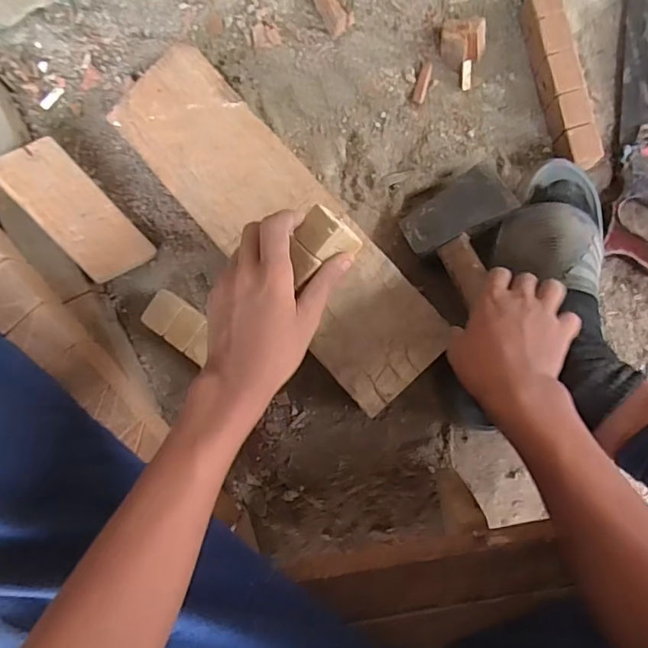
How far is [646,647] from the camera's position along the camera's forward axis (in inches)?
10.14

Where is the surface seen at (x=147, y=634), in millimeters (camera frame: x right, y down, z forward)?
(-93, 164, 270)

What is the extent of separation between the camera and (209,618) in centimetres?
33.6

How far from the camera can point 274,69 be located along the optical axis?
0.551 m

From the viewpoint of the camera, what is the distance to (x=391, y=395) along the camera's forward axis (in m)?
0.478

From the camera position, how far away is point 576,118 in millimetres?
502

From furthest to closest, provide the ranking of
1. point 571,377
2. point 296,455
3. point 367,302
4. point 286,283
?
1. point 296,455
2. point 367,302
3. point 571,377
4. point 286,283

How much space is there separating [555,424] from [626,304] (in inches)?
11.08

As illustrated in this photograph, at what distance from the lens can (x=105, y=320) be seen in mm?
552

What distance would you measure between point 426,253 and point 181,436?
299 mm

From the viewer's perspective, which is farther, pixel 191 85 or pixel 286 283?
pixel 191 85

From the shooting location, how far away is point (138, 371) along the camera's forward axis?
551 mm

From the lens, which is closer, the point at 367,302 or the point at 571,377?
the point at 571,377

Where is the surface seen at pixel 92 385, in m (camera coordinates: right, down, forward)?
(-0.220, 0.058, 0.485)

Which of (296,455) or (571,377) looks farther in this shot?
(296,455)

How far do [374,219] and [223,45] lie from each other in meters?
0.246

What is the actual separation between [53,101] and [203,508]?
49.0 centimetres

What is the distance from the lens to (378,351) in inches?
18.84

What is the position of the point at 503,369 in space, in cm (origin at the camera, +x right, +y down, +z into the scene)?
(12.1, 3.1, 34.5)

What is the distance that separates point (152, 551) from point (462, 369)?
23.7cm

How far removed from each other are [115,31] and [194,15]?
0.092 m

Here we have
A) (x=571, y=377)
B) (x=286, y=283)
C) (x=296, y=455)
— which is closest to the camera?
(x=286, y=283)

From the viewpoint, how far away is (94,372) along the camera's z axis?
48.5 centimetres
